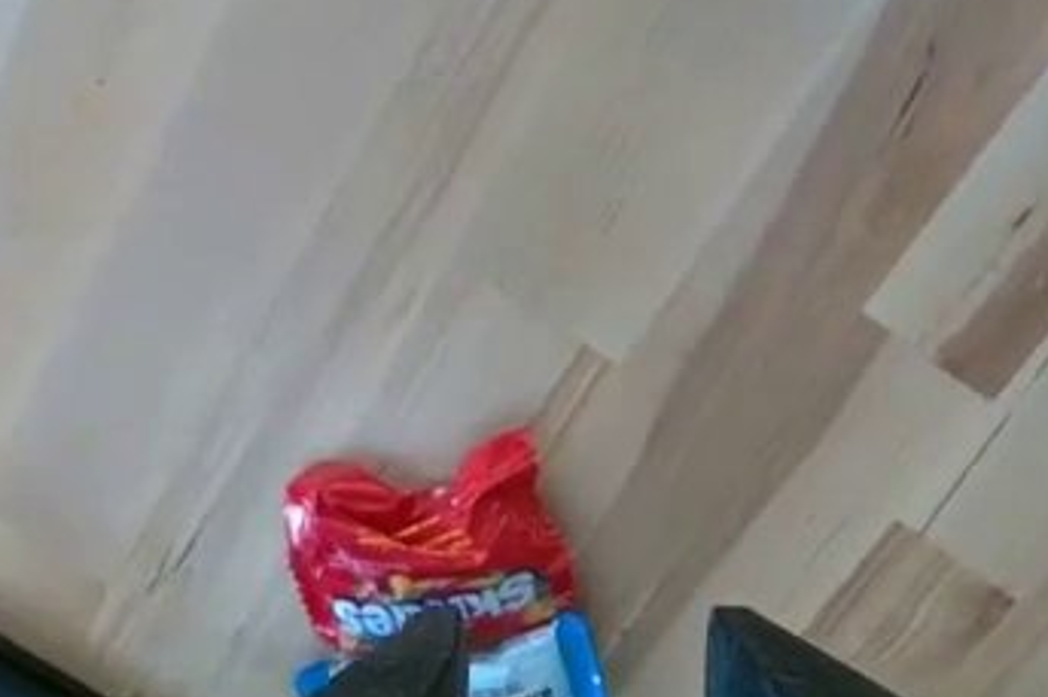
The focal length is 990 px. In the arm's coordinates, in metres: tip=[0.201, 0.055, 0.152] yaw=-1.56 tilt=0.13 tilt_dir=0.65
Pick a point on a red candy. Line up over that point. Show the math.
Red candy: pixel (455, 543)
Spot straight below the gripper: (594, 410)
Gap right in the picture ~ -0.036 m
Gap up in the picture ~ -0.032 m
Picture right, in the arm's axes = (cos(yaw), sin(yaw)) = (cos(-1.56), sin(-1.56)) = (0.011, -1.000)
Picture up, in the arm's axes = (-sin(yaw), cos(yaw)) = (1.000, 0.011)
Move = gap right * picture right + gap up * picture up = -0.036 * (0.011, -1.000) + (-0.032) * (1.000, 0.011) = (-0.032, 0.036) m
Goal = tip + move = (0.201, 0.055) + (-0.032, 0.036) = (0.169, 0.091) m
Distance to move = sqrt((-0.032)**2 + 0.036**2) = 0.048 m
Lined up before the move (within 0.02 m)? 0.048 >= 0.02, so no
